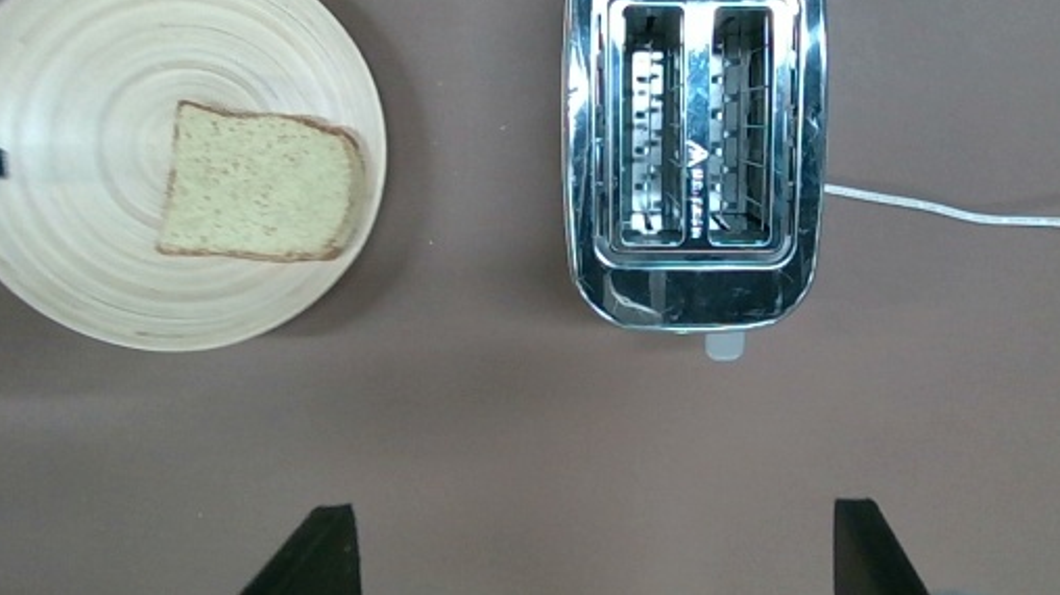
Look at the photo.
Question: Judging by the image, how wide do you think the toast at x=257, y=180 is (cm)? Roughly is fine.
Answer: 16 cm

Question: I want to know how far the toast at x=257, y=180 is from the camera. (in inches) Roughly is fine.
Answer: 25 in

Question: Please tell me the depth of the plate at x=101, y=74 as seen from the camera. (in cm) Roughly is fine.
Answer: 61 cm

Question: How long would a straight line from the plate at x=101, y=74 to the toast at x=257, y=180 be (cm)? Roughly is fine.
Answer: 14 cm

